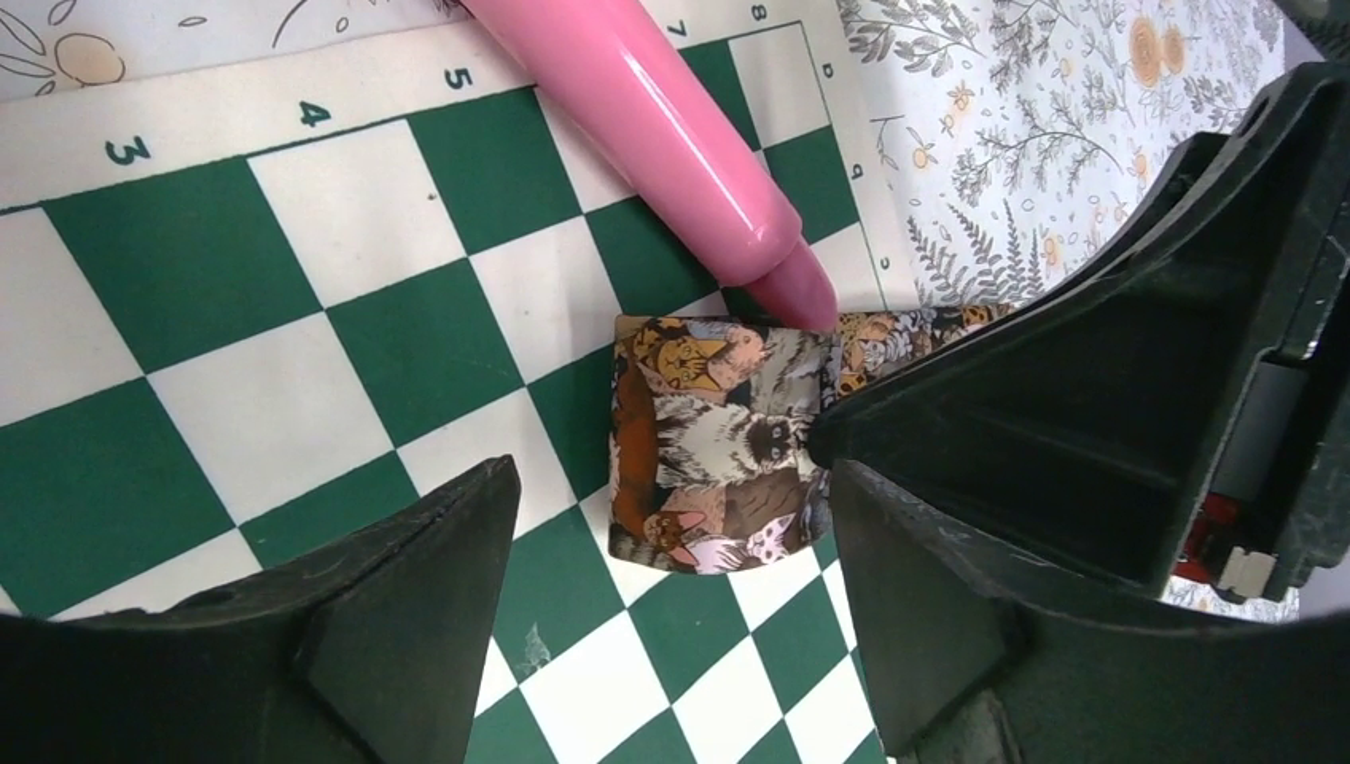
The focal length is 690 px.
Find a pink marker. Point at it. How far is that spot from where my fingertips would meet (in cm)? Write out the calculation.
Where the fingertips would meet: at (668, 475), depth: about 14.9 cm
Pink marker: at (597, 56), depth: about 16.6 cm
Forward = object depth - fingertip depth = 16.6 - 14.9 = 1.7 cm
Right of the fingertips: about -1.7 cm
Down from the fingertips: about -10.0 cm
Distance = sqrt(forward^2 + right^2 + down^2) = sqrt(1.7^2 + (-1.7)^2 + (-10.0)^2) = 10.3 cm
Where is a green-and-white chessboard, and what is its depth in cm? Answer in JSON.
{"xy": [330, 250], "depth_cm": 16.0}
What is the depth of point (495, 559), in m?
0.13
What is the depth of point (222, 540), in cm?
14.9
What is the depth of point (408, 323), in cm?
17.0
